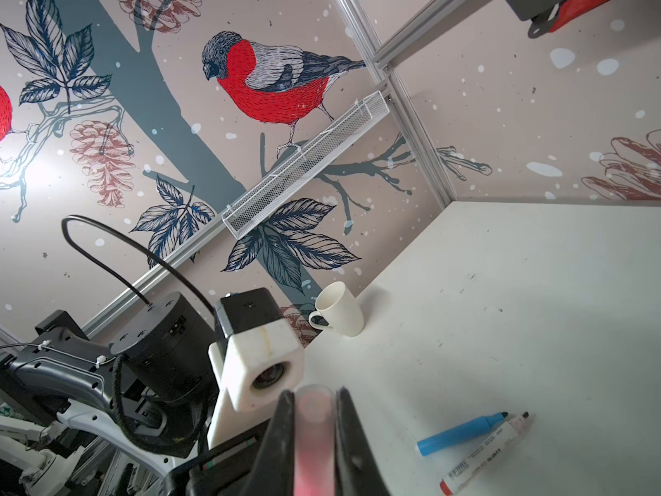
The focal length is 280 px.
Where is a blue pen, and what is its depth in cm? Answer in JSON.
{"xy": [479, 426], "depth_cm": 34.8}
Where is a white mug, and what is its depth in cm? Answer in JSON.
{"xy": [336, 304], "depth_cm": 58.6}
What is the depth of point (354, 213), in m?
0.781
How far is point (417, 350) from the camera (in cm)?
50.2
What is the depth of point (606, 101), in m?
0.438
